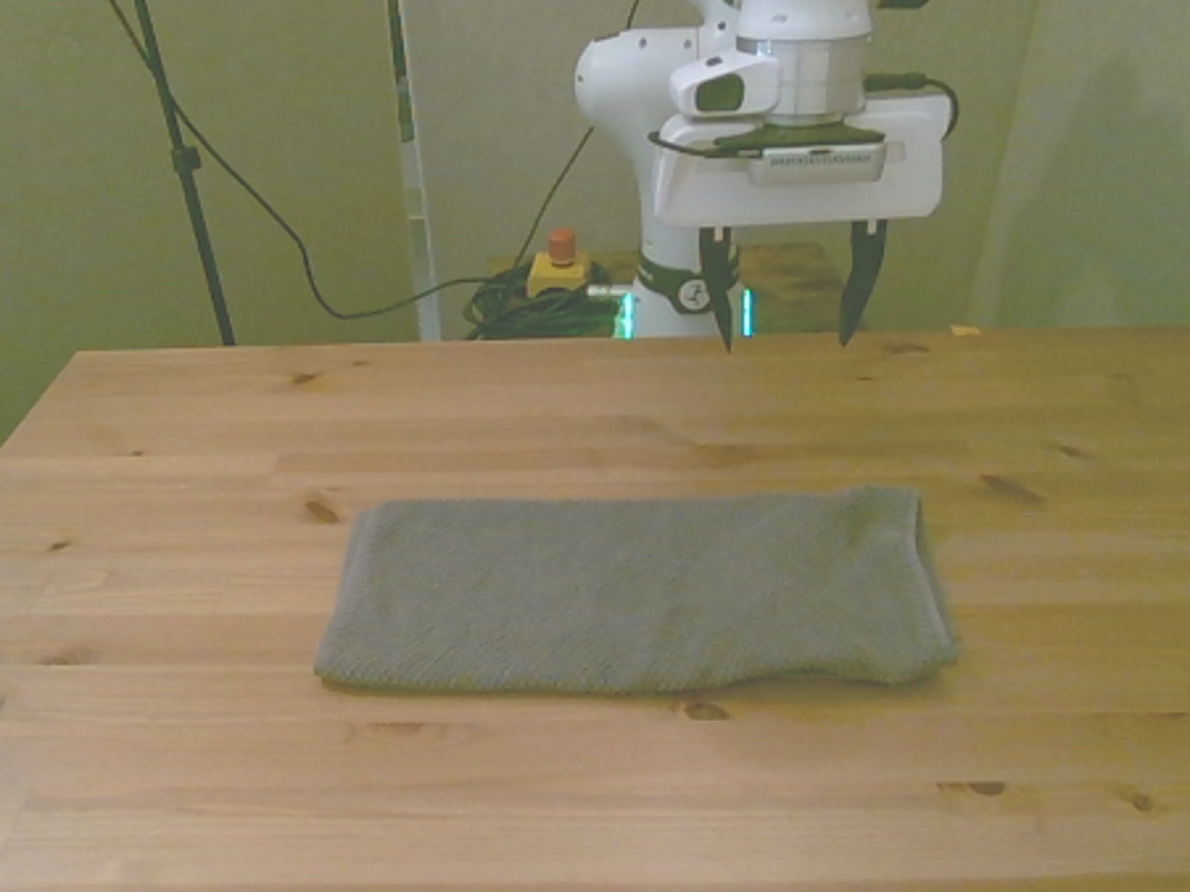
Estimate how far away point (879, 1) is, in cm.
73.1
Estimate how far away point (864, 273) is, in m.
0.747
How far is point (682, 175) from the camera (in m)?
0.710
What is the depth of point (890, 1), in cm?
73.0
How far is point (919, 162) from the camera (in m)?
0.703
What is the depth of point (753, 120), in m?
0.676
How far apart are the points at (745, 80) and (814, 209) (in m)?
0.107
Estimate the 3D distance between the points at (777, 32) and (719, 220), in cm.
12.9
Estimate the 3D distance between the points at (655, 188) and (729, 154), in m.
0.054
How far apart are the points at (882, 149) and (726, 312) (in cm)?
15.3
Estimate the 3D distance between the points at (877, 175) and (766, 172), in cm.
7.5
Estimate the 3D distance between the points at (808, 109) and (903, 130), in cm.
7.7
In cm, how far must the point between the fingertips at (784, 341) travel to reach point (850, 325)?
4.9
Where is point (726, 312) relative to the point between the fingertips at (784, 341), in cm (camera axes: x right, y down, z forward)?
-4.8, -2.0, -2.2
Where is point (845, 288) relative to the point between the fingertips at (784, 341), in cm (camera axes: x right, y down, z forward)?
3.8, -3.7, -2.6
